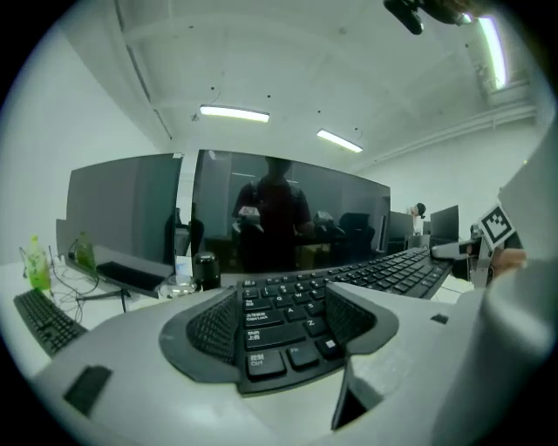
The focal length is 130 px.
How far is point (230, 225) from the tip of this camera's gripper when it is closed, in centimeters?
19.9

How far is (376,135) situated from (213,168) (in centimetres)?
403.1

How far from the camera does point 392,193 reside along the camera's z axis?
2582 millimetres

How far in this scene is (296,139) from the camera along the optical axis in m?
3.106

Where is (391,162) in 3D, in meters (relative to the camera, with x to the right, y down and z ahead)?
(2.789, -1.490, 2.575)

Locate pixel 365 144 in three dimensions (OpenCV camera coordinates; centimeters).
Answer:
(233.4, -211.5, 292.2)

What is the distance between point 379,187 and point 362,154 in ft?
13.313

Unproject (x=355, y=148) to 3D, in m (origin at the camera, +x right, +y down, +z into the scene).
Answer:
(1.693, -1.649, 2.516)

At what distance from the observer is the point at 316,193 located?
318 mm

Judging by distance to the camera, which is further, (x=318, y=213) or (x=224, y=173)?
(x=318, y=213)

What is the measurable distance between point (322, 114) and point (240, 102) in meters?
1.728

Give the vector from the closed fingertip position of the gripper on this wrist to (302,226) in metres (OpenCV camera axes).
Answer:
(0.047, -0.040, 0.203)

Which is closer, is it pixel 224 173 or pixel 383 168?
pixel 224 173

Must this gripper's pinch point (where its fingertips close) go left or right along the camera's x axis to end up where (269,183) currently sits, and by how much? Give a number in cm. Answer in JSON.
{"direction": "left", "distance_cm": 3.0}

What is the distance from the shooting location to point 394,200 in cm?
254.2

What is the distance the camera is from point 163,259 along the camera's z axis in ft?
0.821

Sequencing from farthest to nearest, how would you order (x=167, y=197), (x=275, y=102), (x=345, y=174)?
(x=275, y=102)
(x=345, y=174)
(x=167, y=197)

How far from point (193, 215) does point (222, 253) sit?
0.100 m

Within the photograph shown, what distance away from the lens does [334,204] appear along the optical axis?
334mm

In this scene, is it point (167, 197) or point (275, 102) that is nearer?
point (167, 197)

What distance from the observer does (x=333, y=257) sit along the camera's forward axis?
1.128 ft

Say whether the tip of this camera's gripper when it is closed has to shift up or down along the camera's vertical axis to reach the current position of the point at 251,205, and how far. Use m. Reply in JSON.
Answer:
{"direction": "up", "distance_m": 0.089}

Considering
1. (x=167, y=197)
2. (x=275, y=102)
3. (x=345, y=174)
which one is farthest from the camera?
(x=275, y=102)

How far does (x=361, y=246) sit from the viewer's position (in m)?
0.371

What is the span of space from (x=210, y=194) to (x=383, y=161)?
4.121 m

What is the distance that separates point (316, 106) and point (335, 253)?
3.091 m

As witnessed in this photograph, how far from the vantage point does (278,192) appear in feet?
0.956
